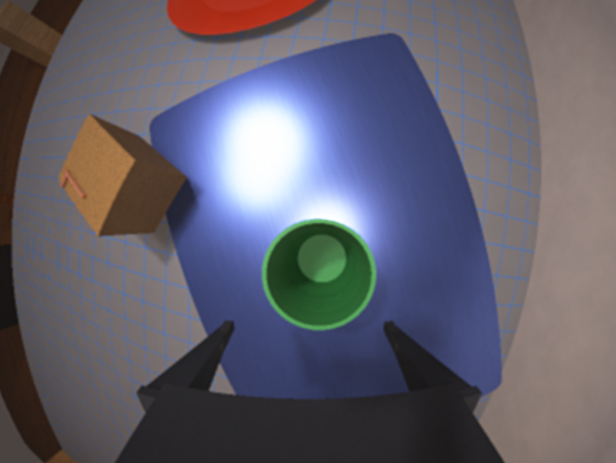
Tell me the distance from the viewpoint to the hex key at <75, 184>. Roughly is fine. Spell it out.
Eighteen centimetres
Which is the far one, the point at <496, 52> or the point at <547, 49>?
The point at <547, 49>
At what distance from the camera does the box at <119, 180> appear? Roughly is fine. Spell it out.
Eighteen centimetres
